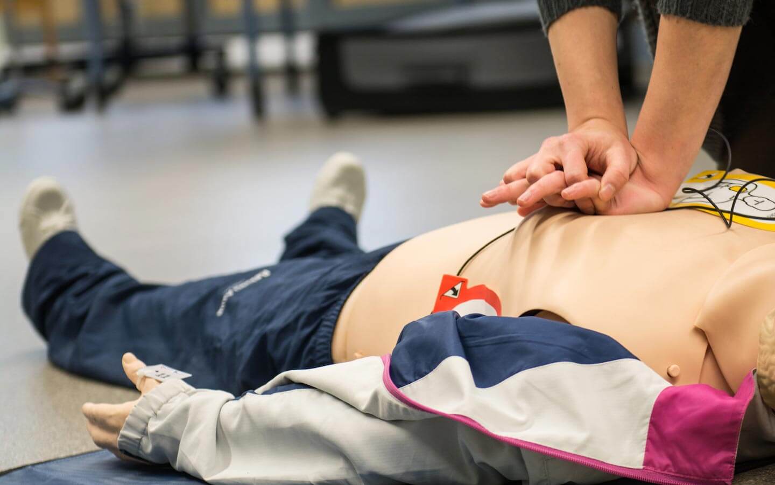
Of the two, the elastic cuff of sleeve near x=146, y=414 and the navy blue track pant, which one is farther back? navy blue track pant
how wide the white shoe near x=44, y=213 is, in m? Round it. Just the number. 0.1
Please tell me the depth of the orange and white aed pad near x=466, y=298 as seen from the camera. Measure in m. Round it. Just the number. 1.6
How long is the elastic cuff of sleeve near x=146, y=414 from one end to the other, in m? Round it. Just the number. 0.1
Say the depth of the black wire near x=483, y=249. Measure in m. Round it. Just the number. 1.7
